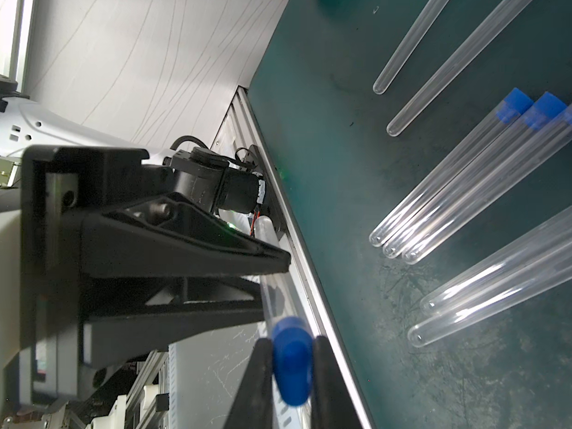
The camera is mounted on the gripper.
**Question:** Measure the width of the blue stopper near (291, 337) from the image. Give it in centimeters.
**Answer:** 1.0 centimeters

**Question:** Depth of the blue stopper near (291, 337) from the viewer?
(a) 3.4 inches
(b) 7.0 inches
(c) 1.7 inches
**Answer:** a

